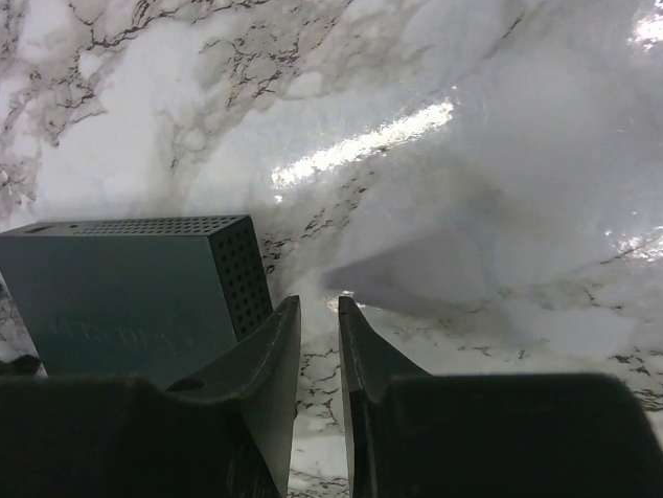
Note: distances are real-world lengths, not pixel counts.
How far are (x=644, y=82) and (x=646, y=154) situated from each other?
0.02 m

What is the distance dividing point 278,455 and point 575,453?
0.07 m

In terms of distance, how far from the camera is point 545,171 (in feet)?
0.36

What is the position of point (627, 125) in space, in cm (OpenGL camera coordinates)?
(7.3, 3.1, -10.0)

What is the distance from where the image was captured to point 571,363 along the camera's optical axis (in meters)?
0.13

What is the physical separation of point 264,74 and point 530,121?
85mm

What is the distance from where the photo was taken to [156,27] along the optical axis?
15.0 centimetres

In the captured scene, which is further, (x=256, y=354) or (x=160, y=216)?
(x=160, y=216)

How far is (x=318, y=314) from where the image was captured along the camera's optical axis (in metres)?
0.17

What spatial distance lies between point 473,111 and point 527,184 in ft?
0.08

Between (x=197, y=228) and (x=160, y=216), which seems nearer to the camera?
(x=197, y=228)

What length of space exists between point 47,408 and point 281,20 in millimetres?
128

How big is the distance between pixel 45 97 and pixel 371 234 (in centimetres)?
16.8

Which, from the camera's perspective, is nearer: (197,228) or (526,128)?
(526,128)

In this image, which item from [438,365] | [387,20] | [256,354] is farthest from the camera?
[438,365]

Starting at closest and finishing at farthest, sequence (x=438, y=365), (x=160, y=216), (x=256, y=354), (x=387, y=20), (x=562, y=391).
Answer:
(x=562, y=391), (x=256, y=354), (x=387, y=20), (x=438, y=365), (x=160, y=216)

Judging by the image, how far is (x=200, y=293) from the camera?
0.15 meters

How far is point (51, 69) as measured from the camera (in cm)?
18.2

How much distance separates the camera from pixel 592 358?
0.405 feet

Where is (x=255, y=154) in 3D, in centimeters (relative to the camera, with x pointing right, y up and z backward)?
(-2.8, 3.5, -15.1)

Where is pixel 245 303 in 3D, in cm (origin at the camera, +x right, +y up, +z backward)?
(-3.3, -2.1, -16.0)

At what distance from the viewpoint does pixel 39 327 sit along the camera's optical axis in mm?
223

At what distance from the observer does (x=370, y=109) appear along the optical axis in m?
0.13
